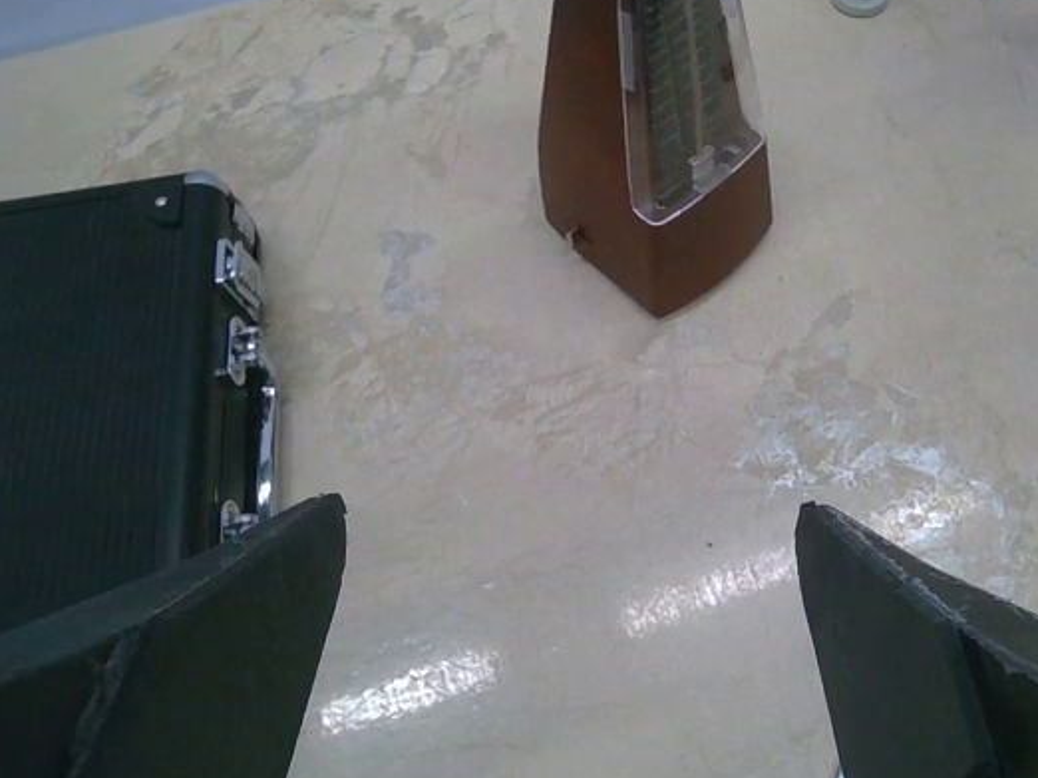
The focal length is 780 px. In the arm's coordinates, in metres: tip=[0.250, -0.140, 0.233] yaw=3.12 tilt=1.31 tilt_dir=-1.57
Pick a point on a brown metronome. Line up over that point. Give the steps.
Brown metronome: pixel (651, 140)
Going straight down, the gripper lands at: (622, 667)
Error right in the picture ≈ 0.019 m
Error up in the picture ≈ 0.204 m
Picture right, in the arm's axes = (cos(yaw), sin(yaw)) = (cos(3.12), sin(3.12)) = (-1.000, 0.022)
Picture up, in the arm's axes = (-sin(yaw), cos(yaw)) = (-0.022, -1.000)
Move = error right × picture right + error up × picture up = 0.019 × (-1.000, 0.022) + 0.204 × (-0.022, -1.000) = (-0.023, -0.204) m
Goal = tip + move = (0.250, -0.140) + (-0.023, -0.204) = (0.227, -0.344) m
Length of the move = √((-0.023)² + (-0.204)²) = 0.205 m
Lined up before the move (within 0.02 m)? 0.205 ≥ 0.02, so no
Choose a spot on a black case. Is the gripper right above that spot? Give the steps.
Black case: pixel (120, 389)
Going straight down, the gripper lands at: (622, 667)
Error right in the picture ≈ -0.221 m
Error up in the picture ≈ 0.110 m
Picture right, in the arm's axes = (cos(yaw), sin(yaw)) = (cos(3.12), sin(3.12)) = (-1.000, 0.022)
Picture up, in the arm's axes = (-sin(yaw), cos(yaw)) = (-0.022, -1.000)
Move = error right × picture right + error up × picture up = -0.221 × (-1.000, 0.022) + 0.110 × (-0.022, -1.000) = (0.219, -0.115) m
Goal = tip + move = (0.250, -0.140) + (0.219, -0.115) = (0.469, -0.255) m
Length of the move = √(0.219² + (-0.115)²) = 0.247 m
Lined up (within 0.02 m)? 0.247 ≥ 0.02, so no
